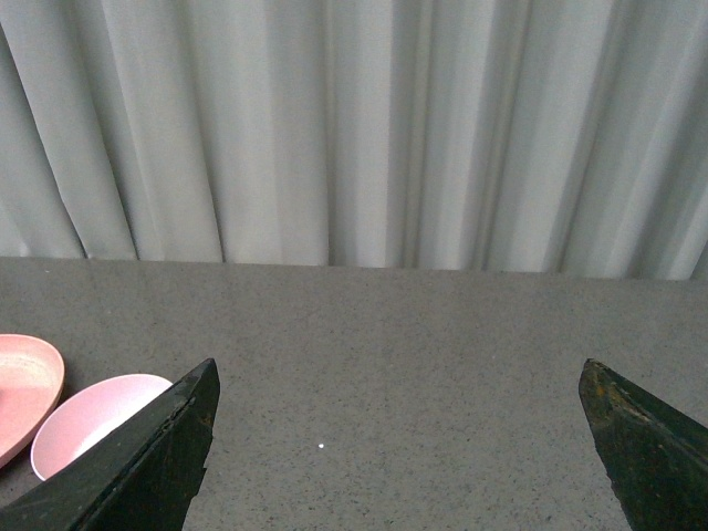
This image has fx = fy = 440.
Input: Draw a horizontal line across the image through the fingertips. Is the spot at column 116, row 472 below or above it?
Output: Below
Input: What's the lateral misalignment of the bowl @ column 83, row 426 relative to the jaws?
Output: 10.3 inches to the left
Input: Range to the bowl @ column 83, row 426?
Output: Roughly 16.1 inches
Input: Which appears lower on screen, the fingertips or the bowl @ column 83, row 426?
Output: The bowl @ column 83, row 426
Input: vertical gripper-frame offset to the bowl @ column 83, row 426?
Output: 10.3 inches down
